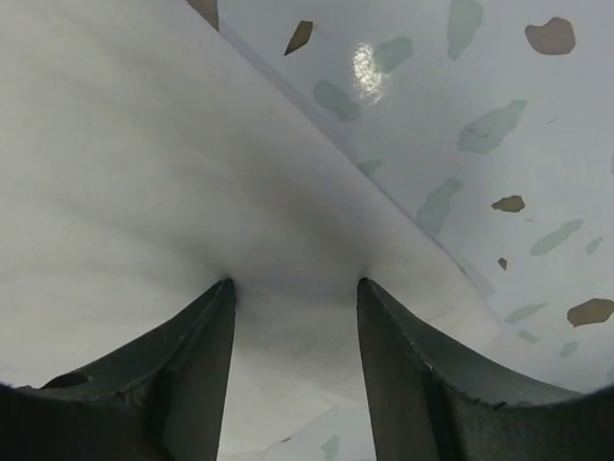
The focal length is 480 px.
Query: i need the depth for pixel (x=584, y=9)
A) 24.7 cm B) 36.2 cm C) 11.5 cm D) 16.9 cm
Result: C
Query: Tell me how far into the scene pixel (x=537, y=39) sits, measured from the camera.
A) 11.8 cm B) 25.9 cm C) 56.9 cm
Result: A
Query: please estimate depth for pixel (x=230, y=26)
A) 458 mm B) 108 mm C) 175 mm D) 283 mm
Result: B
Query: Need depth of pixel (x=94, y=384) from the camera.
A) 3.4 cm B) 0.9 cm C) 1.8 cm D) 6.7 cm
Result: D
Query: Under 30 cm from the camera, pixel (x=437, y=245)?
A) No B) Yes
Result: B
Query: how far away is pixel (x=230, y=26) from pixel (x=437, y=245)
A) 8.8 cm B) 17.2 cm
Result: A
